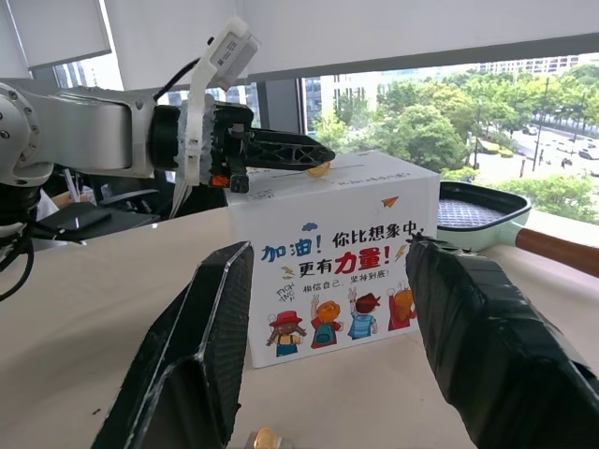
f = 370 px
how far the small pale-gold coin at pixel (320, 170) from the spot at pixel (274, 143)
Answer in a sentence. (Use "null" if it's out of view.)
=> The distance separating the small pale-gold coin at pixel (320, 170) and the spot at pixel (274, 143) is roughly 4.4 centimetres.
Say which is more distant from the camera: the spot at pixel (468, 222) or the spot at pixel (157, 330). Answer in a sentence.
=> In terms of distance to the camera, between the spot at pixel (468, 222) and the spot at pixel (157, 330) the larger belongs to the spot at pixel (468, 222).
